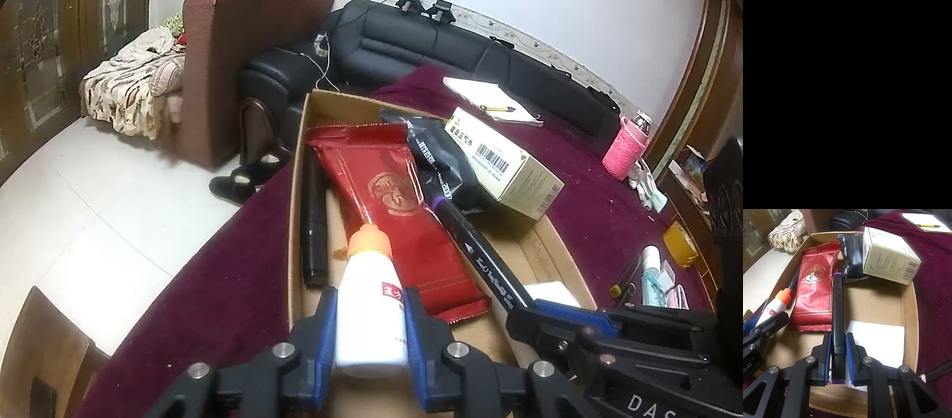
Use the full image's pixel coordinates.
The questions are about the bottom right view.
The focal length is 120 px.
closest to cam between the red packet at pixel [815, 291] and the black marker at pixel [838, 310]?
the black marker
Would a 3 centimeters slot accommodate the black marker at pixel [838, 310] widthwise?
yep
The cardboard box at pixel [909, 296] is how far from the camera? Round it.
14 centimeters
